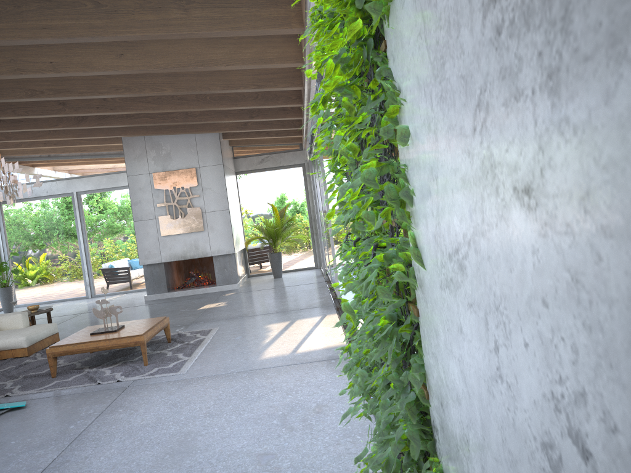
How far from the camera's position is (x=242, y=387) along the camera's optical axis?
4.68 metres

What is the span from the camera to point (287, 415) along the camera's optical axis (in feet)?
12.8

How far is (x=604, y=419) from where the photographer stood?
505 mm

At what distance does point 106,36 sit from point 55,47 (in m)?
1.56

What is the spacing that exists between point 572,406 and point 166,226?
37.9ft

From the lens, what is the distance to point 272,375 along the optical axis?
4917 millimetres

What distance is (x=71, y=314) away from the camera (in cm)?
1102

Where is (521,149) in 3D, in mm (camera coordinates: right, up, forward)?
(231, 98, 612)

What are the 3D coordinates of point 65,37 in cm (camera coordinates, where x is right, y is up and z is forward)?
(-232, 185, 508)

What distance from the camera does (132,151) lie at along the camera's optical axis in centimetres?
1154

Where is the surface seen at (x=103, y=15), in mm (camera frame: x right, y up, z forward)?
(-1968, 2054, 5082)

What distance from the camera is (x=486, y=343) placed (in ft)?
2.72

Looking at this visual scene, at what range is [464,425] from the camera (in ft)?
3.38

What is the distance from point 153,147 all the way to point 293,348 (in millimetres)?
7221

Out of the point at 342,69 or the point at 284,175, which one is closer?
the point at 342,69

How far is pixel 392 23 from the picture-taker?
1.21 m

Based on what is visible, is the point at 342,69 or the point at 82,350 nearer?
the point at 342,69

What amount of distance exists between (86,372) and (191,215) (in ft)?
19.8

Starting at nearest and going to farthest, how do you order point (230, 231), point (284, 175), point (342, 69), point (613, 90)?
point (613, 90) → point (342, 69) → point (230, 231) → point (284, 175)

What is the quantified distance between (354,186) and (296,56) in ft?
17.7

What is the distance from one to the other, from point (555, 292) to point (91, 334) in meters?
6.37

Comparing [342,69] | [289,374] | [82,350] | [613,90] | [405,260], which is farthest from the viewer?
[82,350]

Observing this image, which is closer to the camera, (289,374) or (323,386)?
(323,386)
